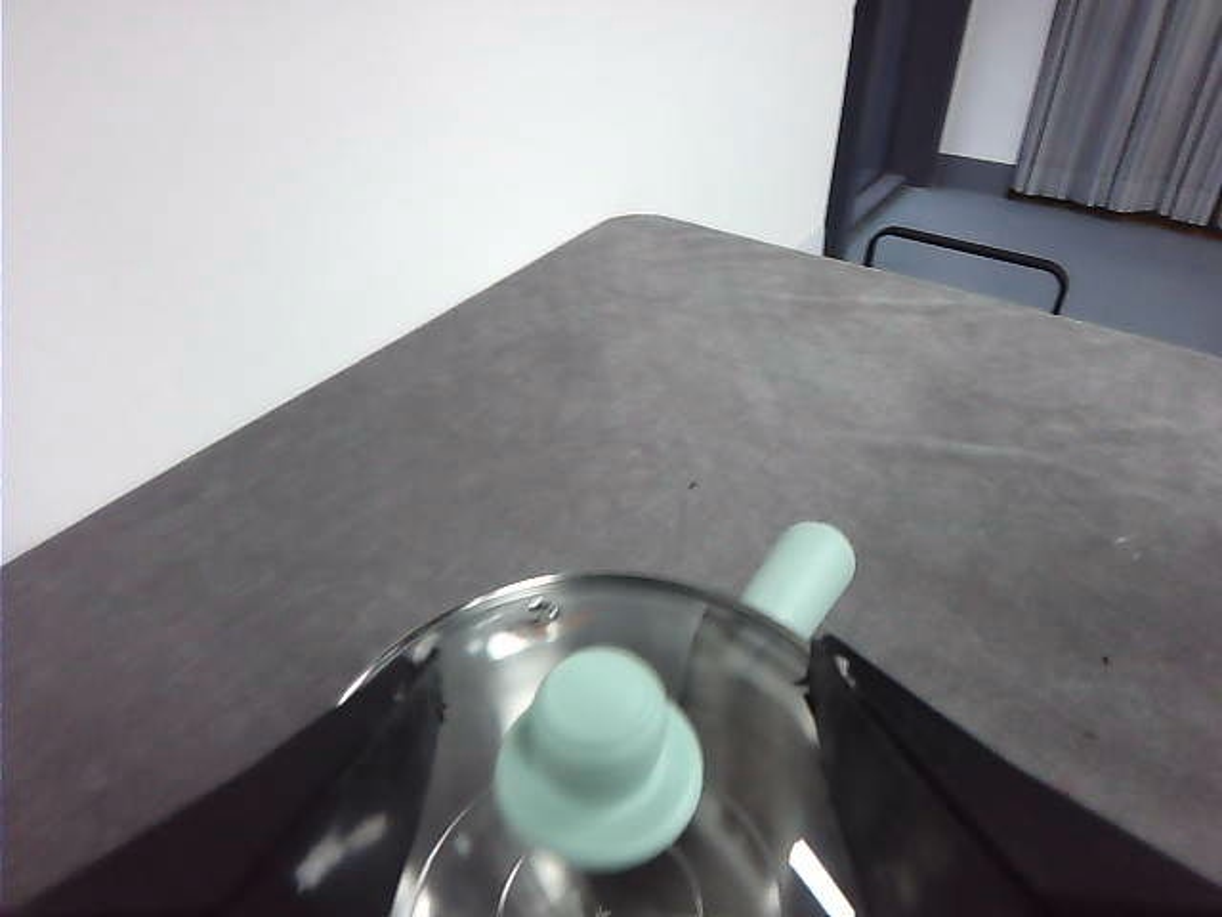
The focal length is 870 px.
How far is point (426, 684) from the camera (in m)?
0.114
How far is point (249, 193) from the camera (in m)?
0.549
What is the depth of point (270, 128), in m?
0.547
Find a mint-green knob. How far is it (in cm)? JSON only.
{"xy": [600, 765], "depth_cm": 19.1}
